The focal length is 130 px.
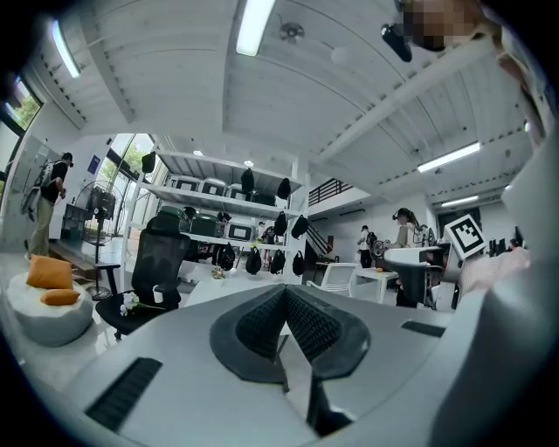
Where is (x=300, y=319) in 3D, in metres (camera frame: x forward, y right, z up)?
(0.087, 0.014, -0.074)

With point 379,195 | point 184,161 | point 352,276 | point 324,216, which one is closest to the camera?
point 184,161

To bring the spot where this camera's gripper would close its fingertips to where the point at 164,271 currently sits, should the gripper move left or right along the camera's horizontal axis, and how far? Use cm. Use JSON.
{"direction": "left", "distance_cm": 97.2}

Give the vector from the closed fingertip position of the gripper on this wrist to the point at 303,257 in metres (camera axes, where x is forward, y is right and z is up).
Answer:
(1.367, 0.240, -0.346)

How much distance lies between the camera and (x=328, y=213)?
5474 mm

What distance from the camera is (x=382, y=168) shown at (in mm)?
2462

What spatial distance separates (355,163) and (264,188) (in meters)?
2.124

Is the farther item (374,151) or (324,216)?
(324,216)

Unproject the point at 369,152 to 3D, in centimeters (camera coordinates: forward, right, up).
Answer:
(212.4, 169.6, 137.0)

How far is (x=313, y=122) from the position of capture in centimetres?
175.8

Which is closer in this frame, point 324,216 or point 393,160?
point 393,160

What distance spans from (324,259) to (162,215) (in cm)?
292.2

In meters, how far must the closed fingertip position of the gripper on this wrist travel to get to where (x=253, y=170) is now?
1.512

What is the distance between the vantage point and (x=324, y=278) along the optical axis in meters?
1.470

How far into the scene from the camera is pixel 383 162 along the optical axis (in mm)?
2296

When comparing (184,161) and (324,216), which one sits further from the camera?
(324,216)

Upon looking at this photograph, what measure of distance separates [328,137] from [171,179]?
2.630 metres

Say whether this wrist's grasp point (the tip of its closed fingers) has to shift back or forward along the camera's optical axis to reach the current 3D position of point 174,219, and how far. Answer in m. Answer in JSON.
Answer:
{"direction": "forward", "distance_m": 0.896}

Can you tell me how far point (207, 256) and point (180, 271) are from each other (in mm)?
983

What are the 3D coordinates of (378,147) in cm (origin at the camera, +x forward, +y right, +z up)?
(192.7, 178.9, 139.9)

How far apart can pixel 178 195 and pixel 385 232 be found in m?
5.070

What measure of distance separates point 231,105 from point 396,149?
2.936 m

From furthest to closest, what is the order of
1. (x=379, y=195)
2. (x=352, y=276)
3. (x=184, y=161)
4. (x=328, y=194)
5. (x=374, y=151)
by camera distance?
1. (x=328, y=194)
2. (x=379, y=195)
3. (x=374, y=151)
4. (x=352, y=276)
5. (x=184, y=161)

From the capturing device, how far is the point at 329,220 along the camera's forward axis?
5.737 m

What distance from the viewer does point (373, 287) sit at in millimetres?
2368

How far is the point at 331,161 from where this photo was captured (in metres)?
2.573

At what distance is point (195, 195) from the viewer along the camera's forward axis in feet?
3.855
